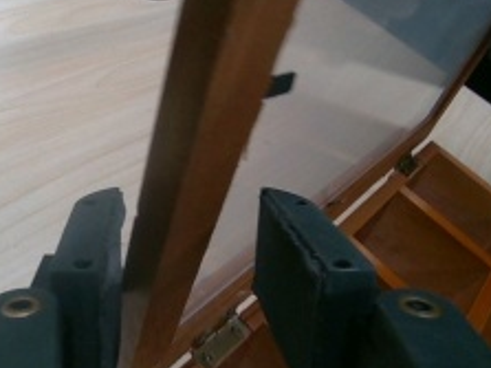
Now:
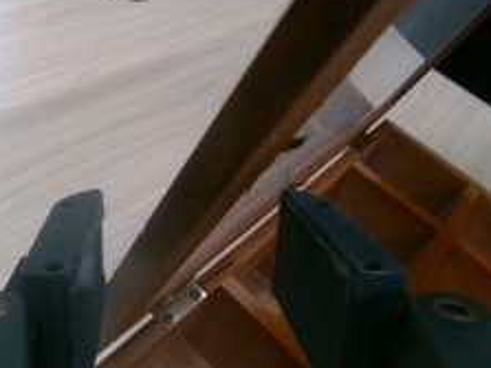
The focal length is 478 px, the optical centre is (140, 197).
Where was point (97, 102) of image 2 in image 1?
[119, 110]
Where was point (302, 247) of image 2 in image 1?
on the gripper
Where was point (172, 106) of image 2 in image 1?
hidden
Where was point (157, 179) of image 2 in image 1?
hidden
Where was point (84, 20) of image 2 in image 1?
[103, 19]
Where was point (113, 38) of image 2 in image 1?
[134, 39]
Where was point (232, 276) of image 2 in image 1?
hidden
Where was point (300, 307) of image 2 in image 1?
on the gripper
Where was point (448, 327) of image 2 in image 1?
on the gripper
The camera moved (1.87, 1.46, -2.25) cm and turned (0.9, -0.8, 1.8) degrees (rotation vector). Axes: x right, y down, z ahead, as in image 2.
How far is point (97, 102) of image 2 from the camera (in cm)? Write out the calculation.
Same point in image 1: (119, 110)
Lens distortion: small
Without the rotation = (119, 110) rotated by (-0.9, 0.8, -1.8) degrees = (123, 118)
Parallax in x = 123 − 97 = 26 px
Pixels from centre = 123 − 140 = -17 px
Depth = (focal length × move right − pixels from centre × move ahead) ÷ parallax = (478 × 1.87 − (-17) × (-2.25)) ÷ 26 = (893.86 − 38.25) ÷ 26 = 855.61 ÷ 26 = 32.9 cm
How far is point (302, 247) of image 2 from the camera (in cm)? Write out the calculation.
Same point in image 1: it moves with the camera, so can't triangulate
Estimated depth ≈ 8.7 cm
